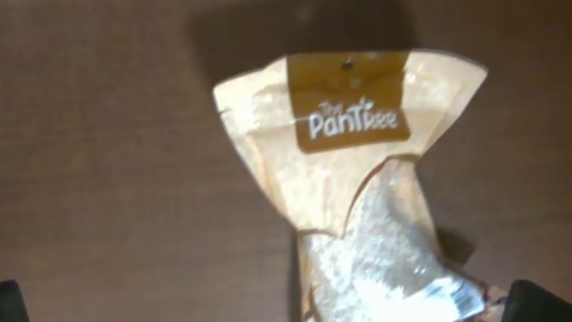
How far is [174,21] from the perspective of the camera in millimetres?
308

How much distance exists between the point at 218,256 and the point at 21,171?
146 millimetres

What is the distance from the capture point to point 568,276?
33.7cm

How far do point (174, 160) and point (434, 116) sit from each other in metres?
0.17

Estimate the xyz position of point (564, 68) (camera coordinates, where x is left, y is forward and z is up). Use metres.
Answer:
(-0.198, 0.329, 0.066)

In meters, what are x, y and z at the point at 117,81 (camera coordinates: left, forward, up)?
(0.115, 0.307, 0.055)

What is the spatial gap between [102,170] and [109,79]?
2.44 inches

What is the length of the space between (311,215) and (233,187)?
69 mm

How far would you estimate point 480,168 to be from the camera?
0.33 meters

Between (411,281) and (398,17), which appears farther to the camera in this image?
(398,17)

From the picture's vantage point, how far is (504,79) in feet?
1.07

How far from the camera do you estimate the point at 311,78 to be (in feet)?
0.86

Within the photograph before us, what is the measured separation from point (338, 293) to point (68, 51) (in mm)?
241

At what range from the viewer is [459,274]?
29.2cm

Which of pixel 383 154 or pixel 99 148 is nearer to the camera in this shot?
pixel 383 154

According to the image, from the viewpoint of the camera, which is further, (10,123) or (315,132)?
(10,123)

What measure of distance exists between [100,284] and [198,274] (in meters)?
0.07

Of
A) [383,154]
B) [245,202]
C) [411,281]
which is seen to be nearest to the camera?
[383,154]

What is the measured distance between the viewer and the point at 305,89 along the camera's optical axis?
26.4 centimetres

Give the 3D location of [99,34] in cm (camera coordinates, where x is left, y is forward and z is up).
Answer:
(12.8, 30.5, 8.6)

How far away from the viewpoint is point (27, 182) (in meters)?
0.31

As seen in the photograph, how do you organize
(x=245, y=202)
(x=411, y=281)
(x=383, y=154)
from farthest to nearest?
(x=245, y=202) > (x=411, y=281) > (x=383, y=154)

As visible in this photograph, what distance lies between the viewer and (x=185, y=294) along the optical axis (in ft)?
1.04
